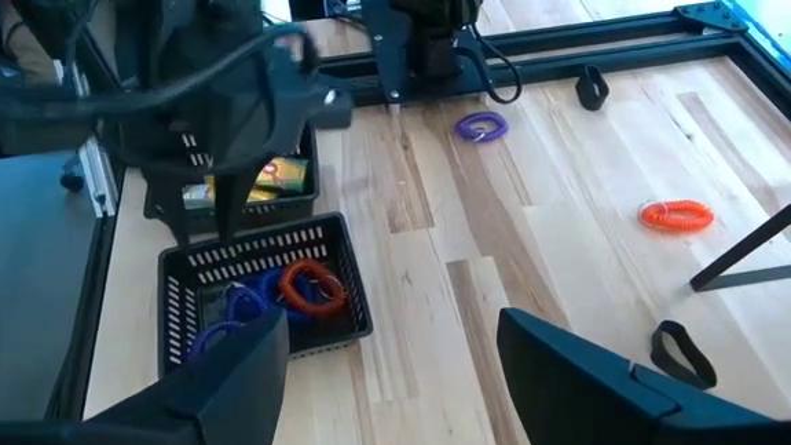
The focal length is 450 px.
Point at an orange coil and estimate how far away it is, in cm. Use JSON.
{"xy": [683, 215], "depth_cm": 41.7}
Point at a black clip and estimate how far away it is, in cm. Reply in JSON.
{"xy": [593, 90], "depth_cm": 50.0}
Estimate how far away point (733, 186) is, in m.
0.438
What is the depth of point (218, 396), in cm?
6.4
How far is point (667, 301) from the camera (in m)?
0.379
